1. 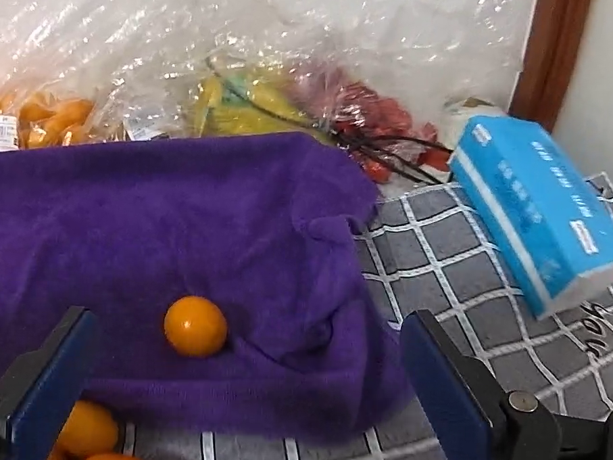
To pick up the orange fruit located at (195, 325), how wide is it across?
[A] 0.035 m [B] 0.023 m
[A] 0.035 m
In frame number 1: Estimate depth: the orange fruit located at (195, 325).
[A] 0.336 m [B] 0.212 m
[B] 0.212 m
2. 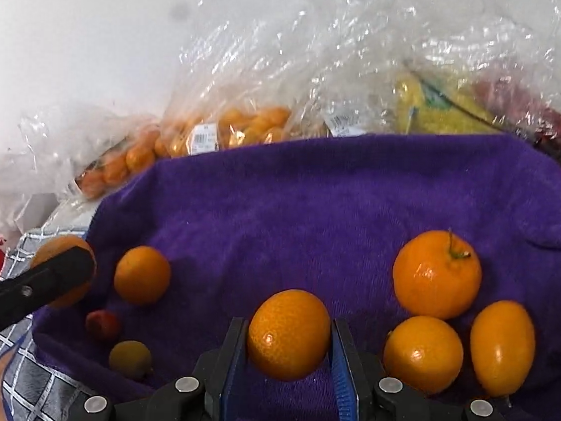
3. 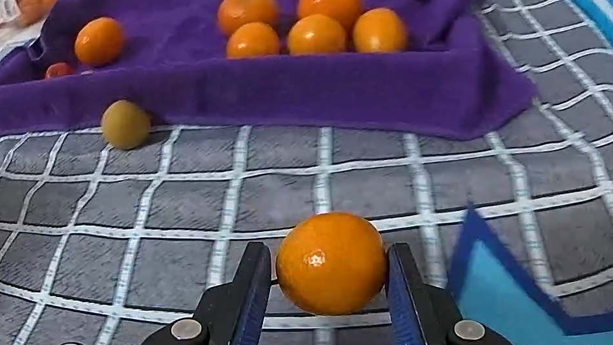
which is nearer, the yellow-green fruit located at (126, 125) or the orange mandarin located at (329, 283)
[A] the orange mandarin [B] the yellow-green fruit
[A] the orange mandarin
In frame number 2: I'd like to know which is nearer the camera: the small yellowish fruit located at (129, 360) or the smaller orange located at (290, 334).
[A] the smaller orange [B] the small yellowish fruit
[A] the smaller orange
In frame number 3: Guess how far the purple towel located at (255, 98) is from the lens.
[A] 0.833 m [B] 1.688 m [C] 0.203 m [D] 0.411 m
[C] 0.203 m
